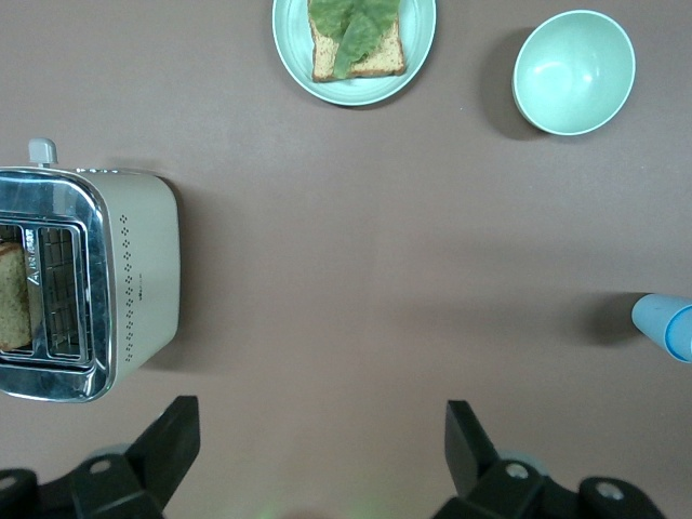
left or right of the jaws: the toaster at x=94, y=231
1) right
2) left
2
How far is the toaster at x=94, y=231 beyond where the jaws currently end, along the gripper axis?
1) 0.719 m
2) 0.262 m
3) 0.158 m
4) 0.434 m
2
